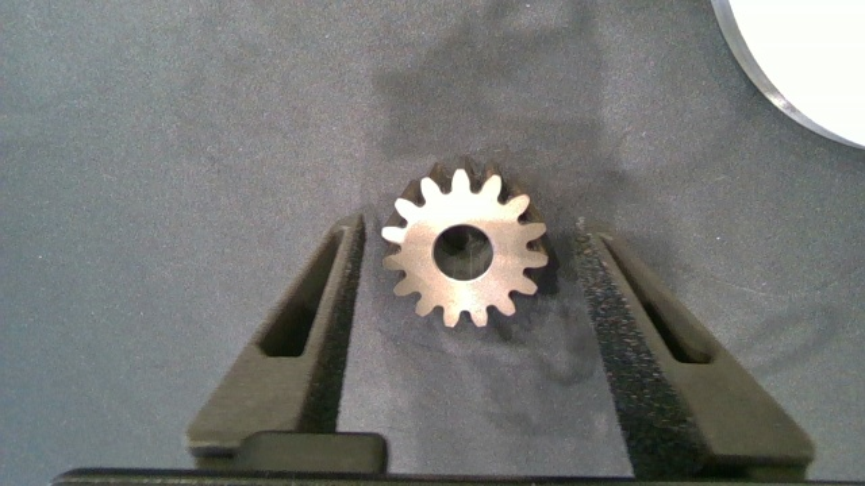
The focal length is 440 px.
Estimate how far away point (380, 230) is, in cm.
13.5
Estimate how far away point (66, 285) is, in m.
0.151
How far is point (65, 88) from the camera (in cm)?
12.9
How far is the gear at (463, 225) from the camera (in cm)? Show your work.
Actual size ≈ 3.8 cm
Edges: (461, 169), (467, 312)
Size in the image = √((467 - 461)² + (312 - 169)²) = 143 px
Depth = focal length × actual size / size in the image = 440 × 3.8 / 143 = 11.7 cm
